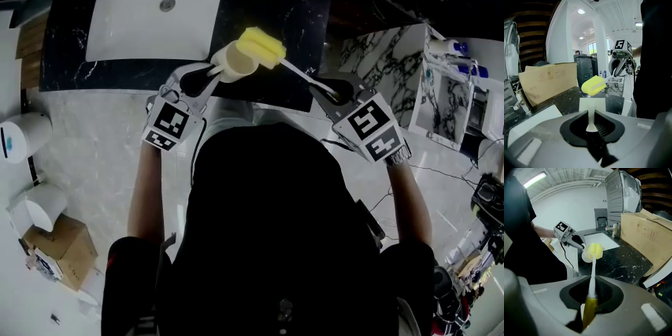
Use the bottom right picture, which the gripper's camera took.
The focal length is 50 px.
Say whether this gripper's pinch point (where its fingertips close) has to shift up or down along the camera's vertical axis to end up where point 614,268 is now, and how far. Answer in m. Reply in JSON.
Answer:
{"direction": "down", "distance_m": 0.044}

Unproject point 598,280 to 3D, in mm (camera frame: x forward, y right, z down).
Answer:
(90, 21, 58)

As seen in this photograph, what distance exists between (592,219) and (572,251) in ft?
5.75

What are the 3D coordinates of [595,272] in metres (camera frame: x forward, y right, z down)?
(0.255, 0.040, 0.110)

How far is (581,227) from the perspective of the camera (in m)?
2.24

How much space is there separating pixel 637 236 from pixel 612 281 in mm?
427

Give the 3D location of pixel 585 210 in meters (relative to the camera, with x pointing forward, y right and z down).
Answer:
(1.832, -0.167, -1.837)

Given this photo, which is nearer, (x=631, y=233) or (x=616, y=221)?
(x=631, y=233)

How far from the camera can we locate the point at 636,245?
30.2cm

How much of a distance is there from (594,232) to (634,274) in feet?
2.41

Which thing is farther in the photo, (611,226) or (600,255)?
(611,226)

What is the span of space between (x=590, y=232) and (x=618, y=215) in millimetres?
599

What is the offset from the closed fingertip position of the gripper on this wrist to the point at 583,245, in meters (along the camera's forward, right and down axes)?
(0.156, -0.027, -0.085)

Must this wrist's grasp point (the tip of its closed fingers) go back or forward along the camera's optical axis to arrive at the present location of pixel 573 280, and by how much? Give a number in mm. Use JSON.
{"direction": "back", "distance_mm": 29}

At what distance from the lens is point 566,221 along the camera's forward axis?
6.575ft

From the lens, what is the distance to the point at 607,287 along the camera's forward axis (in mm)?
61

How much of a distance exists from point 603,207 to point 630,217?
2484 millimetres

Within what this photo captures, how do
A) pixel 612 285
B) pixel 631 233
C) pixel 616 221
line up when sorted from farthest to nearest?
pixel 616 221, pixel 631 233, pixel 612 285

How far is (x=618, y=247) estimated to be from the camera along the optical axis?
37.7 centimetres

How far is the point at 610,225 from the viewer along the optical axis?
99.1 centimetres

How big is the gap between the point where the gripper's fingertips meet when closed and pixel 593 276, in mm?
10

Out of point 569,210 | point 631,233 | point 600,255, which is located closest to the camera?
point 600,255

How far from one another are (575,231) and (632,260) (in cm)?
42.3

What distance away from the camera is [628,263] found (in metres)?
0.25

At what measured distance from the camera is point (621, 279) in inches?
7.57

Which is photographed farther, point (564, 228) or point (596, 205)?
point (596, 205)

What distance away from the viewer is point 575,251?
178.8cm
